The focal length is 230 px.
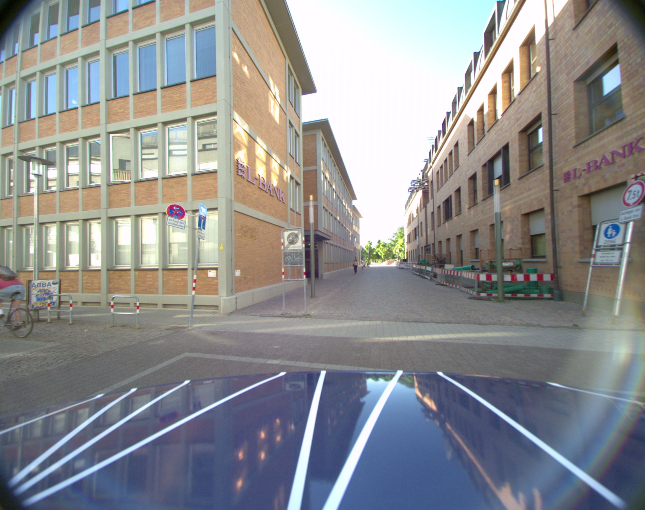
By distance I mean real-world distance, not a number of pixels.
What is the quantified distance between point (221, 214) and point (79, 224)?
6.43 m

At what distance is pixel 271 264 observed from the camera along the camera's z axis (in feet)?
34.9

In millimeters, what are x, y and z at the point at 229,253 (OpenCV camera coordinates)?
(-3113, -131, 7496)

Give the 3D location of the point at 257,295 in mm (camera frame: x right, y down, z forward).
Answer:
(-2587, 1484, 8793)

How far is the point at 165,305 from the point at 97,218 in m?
4.44

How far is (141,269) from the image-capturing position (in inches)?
323

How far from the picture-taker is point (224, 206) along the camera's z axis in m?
7.22

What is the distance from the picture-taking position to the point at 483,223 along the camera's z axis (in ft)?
45.9

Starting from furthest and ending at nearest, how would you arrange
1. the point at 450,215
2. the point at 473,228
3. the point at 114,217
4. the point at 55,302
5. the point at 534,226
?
the point at 450,215 → the point at 473,228 → the point at 534,226 → the point at 114,217 → the point at 55,302

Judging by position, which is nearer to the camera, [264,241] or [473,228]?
[264,241]

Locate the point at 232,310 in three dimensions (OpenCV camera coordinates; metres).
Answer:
(-2.93, 1.69, 7.30)

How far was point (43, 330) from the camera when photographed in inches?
251

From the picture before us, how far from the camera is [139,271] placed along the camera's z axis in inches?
323

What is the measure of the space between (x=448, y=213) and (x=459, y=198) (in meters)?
3.09

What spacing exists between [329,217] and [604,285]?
63.3ft

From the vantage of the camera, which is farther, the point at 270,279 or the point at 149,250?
the point at 270,279

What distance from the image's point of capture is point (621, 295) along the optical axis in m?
6.04

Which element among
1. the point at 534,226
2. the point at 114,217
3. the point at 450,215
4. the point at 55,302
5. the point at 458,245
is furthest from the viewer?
the point at 450,215

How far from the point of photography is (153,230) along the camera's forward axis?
8183 mm

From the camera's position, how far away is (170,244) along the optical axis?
8.02 m

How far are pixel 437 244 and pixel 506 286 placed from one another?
17532 mm

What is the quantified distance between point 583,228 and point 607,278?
1.75 m

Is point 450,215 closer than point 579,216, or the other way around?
point 579,216
